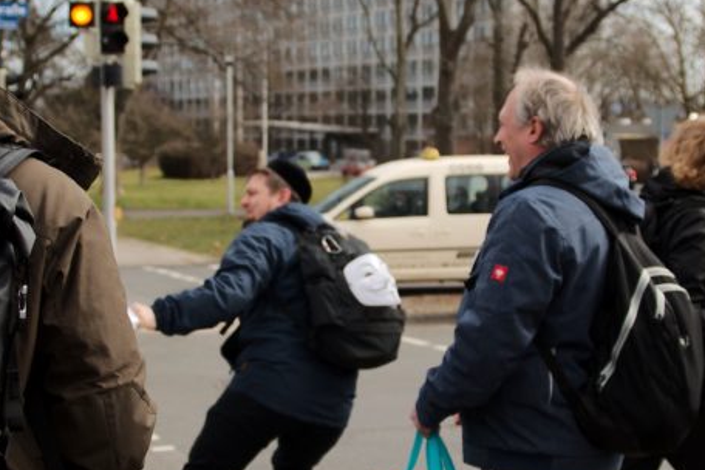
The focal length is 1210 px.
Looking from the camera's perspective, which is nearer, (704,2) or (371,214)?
(371,214)

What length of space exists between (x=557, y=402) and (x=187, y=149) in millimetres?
61339

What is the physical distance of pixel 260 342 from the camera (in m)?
4.23

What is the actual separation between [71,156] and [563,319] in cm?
137

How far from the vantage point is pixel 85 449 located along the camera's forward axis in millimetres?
1994

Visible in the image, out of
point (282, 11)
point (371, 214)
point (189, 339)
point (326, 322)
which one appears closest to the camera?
point (326, 322)

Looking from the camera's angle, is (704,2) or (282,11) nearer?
(282,11)

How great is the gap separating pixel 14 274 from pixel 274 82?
34866 millimetres

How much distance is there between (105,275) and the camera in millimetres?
2012

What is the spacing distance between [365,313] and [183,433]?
3.78 metres

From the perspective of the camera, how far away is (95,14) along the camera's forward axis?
12419mm

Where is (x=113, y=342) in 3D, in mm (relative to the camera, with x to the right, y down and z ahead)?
(-396, 178, 2000)

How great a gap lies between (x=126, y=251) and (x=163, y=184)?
35.6 m

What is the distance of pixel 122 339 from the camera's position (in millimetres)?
2024

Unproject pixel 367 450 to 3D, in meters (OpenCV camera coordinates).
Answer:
(0.09, 1.29, 7.22)

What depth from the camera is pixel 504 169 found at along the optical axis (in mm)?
15531

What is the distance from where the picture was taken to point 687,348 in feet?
10.0

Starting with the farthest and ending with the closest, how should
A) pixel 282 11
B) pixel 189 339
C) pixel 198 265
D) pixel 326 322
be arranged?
pixel 282 11, pixel 198 265, pixel 189 339, pixel 326 322

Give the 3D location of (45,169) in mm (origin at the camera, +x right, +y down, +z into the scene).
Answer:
(-509, -109, 2006)

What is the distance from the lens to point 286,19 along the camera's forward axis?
29.4 metres

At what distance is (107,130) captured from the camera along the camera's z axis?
12.5m

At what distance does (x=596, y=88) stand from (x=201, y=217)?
4901 cm
